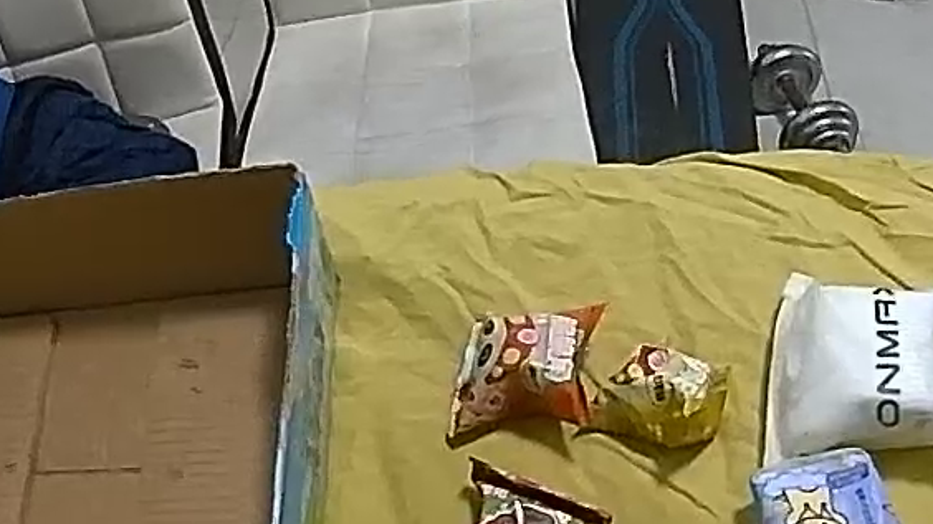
Prompt: If the orange pack at x=521, y=376 were knocked directly away from the gold pack at x=667, y=394, would it slide toward the right or left edge of the picture?
Response: left

Prompt: A pointer held at the gold pack at x=667, y=394 should indicate the white pouch. Which way in the image does it aim horizontally, left or right?
Response: right

Prompt: To grab the orange pack at x=521, y=376 from the side while staying clear of the white pouch, approach from its left or right side, camera's view?
Response: left

